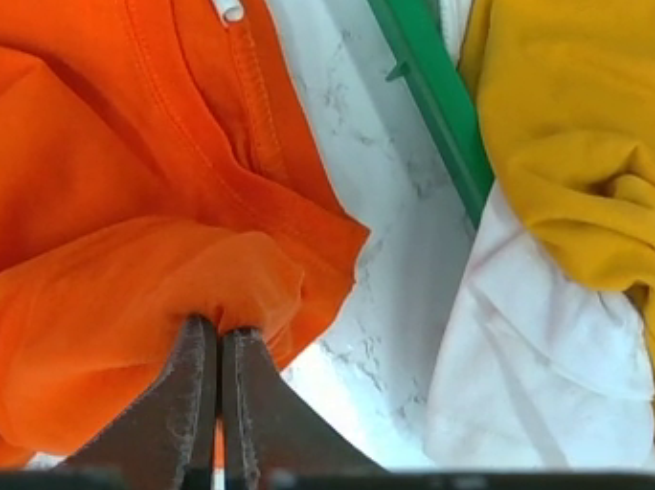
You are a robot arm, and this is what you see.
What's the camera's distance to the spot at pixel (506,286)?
263 millimetres

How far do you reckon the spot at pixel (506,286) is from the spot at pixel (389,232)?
82 millimetres

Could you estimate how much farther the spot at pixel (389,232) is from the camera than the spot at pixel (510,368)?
68 millimetres

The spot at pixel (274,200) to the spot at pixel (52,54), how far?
106 millimetres

